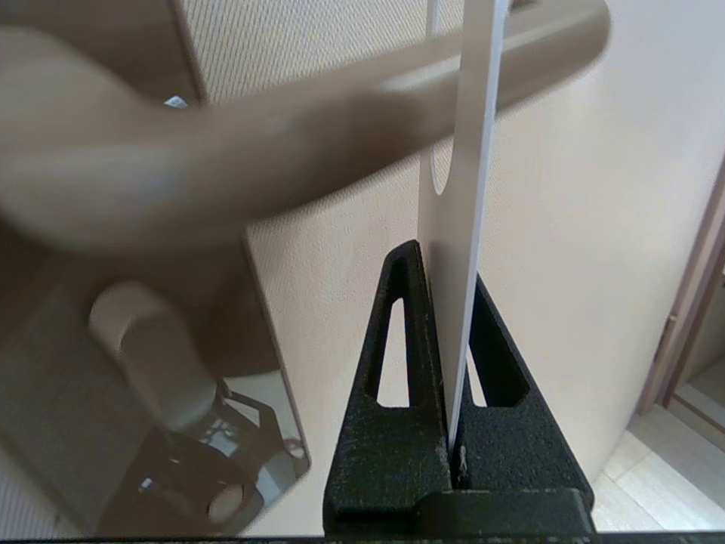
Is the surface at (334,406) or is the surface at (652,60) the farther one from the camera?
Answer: the surface at (652,60)
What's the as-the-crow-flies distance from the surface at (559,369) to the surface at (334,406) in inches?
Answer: about 13.8 inches
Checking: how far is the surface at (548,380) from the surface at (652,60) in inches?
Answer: about 12.3 inches
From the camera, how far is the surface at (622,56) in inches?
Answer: about 14.0 inches
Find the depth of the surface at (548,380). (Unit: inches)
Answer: about 20.0 inches
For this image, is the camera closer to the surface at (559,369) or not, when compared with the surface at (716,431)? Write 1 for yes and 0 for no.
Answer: 1
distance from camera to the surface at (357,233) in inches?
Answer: about 8.9 inches
